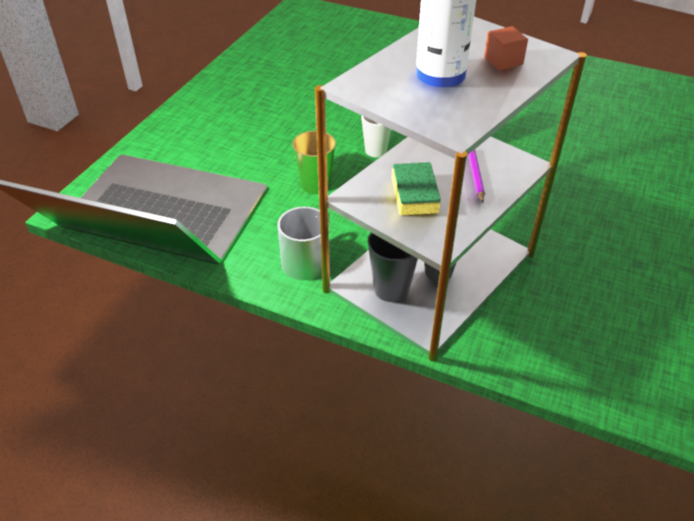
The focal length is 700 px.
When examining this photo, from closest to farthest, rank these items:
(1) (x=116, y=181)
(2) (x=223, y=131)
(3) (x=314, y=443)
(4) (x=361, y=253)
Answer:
(4) (x=361, y=253) → (1) (x=116, y=181) → (2) (x=223, y=131) → (3) (x=314, y=443)

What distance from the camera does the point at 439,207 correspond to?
1055 mm

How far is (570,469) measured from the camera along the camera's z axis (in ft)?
6.337

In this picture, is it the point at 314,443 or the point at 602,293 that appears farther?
the point at 314,443

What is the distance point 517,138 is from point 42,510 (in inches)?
60.13

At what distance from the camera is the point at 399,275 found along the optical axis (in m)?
1.140

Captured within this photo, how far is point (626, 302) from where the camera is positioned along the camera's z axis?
3.979 ft

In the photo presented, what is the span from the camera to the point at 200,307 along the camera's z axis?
234.7cm

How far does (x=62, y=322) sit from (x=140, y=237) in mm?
1229

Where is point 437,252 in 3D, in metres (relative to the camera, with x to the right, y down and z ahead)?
(0.130, -0.012, 1.004)

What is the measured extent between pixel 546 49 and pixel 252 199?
24.83 inches

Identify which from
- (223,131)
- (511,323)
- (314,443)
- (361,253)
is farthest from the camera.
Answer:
(314,443)

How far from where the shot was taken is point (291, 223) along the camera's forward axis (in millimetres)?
1258

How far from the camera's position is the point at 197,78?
1.733m

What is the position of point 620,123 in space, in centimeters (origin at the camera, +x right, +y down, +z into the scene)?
(62.1, -31.0, 159.5)

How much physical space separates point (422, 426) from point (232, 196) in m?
0.981

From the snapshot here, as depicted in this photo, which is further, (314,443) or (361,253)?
(314,443)

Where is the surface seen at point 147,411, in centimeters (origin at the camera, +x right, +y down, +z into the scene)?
(-58.7, 44.2, 206.4)

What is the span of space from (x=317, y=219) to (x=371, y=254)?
0.540 feet

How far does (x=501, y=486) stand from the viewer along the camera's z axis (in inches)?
74.63

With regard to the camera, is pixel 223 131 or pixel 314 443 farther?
pixel 314 443

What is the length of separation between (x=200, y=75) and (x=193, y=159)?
347mm

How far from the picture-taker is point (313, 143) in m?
1.409
